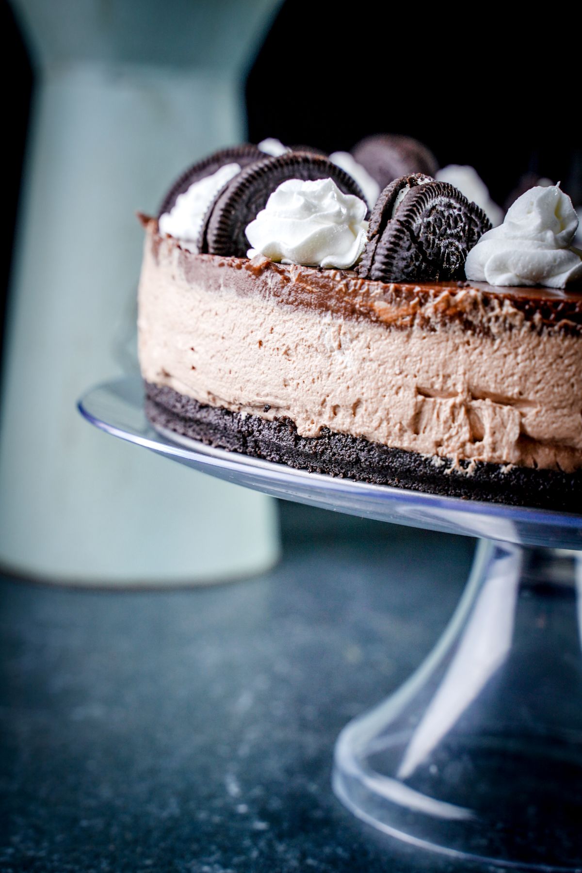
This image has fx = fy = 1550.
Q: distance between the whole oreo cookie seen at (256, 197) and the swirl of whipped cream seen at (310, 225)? approximately 2.8 cm
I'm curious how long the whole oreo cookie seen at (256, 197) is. approximately 4.2 cm
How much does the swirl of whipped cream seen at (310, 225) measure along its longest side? approximately 3.2 cm
